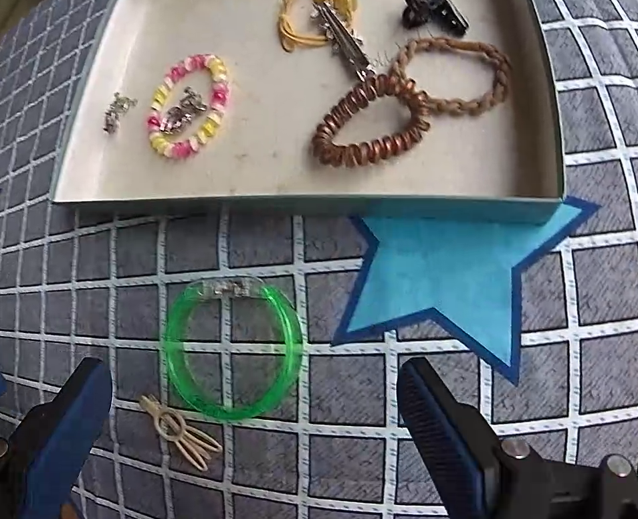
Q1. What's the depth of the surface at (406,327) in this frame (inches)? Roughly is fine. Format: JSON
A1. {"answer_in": 7}

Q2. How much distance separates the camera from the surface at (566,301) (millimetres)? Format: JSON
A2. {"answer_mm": 160}

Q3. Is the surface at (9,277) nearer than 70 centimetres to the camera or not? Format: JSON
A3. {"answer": true}

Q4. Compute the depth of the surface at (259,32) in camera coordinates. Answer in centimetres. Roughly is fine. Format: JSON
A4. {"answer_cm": 23}

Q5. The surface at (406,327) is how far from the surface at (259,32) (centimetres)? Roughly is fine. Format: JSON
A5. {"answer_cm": 20}

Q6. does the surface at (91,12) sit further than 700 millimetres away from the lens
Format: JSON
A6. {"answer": false}

